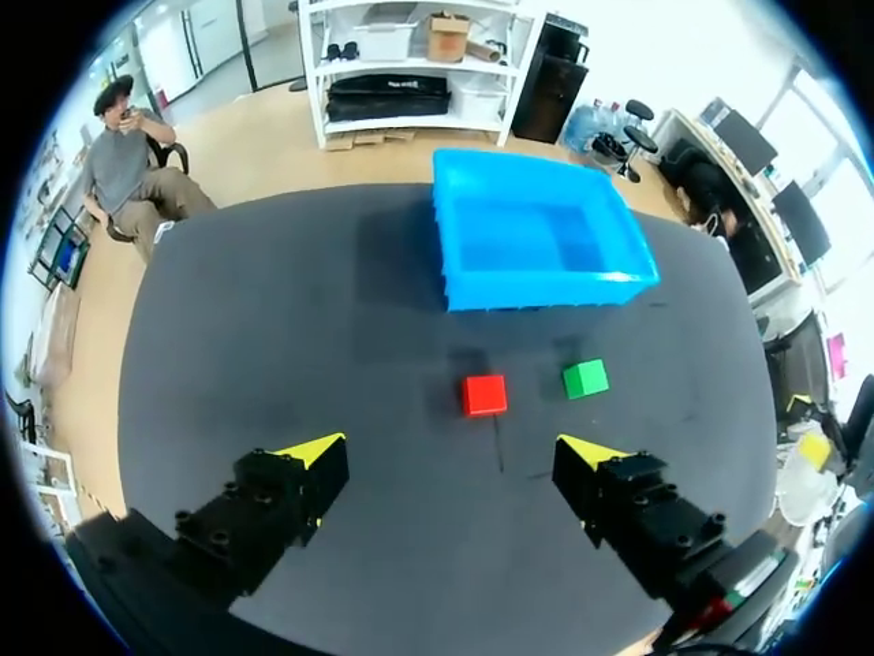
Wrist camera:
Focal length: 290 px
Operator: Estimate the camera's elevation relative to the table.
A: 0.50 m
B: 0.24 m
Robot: B: 0.24 m
